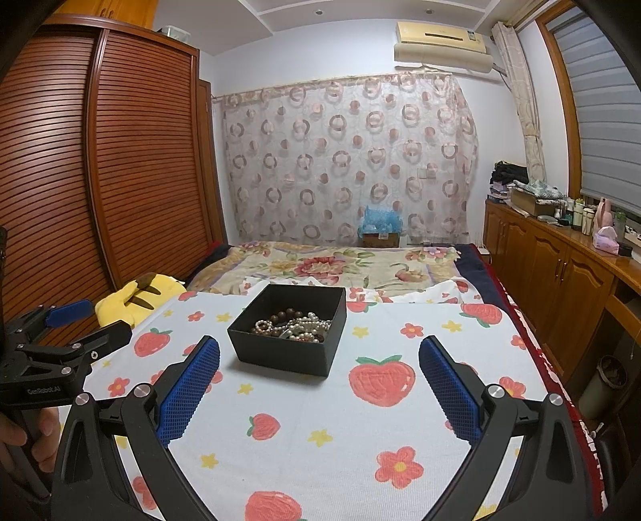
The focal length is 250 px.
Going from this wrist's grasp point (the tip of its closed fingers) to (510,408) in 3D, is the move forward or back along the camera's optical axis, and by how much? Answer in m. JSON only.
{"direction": "back", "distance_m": 0.080}

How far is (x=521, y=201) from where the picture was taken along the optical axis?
1.221 meters

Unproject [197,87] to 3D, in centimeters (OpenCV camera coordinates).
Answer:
(-72.8, -109.5, 103.5)

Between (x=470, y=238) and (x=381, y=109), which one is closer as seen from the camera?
(x=381, y=109)

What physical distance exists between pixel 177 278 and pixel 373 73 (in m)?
2.150

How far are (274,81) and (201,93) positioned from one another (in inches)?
26.90

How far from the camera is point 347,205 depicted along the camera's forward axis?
2.119 m

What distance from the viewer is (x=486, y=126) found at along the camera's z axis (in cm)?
150.6

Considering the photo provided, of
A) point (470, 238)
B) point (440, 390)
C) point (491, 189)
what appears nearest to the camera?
point (440, 390)

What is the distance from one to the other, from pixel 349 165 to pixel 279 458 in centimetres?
211.0

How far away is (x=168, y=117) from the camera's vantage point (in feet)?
2.950

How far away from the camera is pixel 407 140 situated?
1769 millimetres

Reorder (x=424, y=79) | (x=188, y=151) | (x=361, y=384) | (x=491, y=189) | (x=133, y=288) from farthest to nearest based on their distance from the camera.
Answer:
(x=491, y=189)
(x=424, y=79)
(x=188, y=151)
(x=133, y=288)
(x=361, y=384)

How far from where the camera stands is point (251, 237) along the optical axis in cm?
242.0

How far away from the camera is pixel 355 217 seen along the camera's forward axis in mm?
2150

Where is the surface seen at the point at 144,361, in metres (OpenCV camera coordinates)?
(-0.285, 0.148, 0.307)

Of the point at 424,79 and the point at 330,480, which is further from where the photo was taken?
the point at 424,79

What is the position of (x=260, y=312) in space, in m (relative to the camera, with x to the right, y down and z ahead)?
(-0.091, 0.065, 0.370)

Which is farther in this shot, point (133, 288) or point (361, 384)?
point (133, 288)

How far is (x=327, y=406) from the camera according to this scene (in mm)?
239

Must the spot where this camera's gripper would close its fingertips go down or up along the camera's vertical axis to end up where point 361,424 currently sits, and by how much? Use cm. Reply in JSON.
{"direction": "down", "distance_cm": 11.9}

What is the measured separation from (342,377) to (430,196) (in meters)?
2.015

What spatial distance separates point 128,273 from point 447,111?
2.428 meters

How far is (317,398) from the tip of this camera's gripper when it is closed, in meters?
0.162

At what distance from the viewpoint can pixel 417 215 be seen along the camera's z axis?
78.62 inches

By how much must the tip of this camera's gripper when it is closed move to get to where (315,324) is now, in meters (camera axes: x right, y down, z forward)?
(-0.006, 0.037, 0.198)

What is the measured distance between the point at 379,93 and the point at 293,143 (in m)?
0.888
